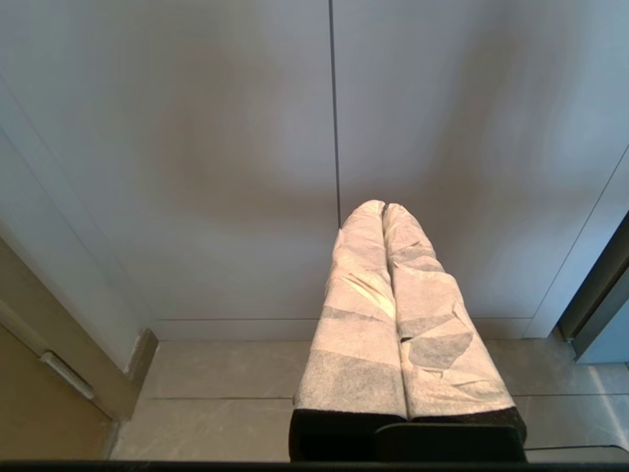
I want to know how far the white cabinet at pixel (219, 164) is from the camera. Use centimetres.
69.9 cm

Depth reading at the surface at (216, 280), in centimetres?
93.5 cm

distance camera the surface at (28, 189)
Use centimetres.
69.6 cm

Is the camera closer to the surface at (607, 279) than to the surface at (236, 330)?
yep

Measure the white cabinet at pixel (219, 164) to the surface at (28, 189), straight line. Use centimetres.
29.5 cm

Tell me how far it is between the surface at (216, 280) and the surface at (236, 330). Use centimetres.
21.9 cm

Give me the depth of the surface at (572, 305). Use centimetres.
99.2 cm

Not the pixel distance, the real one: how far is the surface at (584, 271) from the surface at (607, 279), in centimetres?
4.7 cm

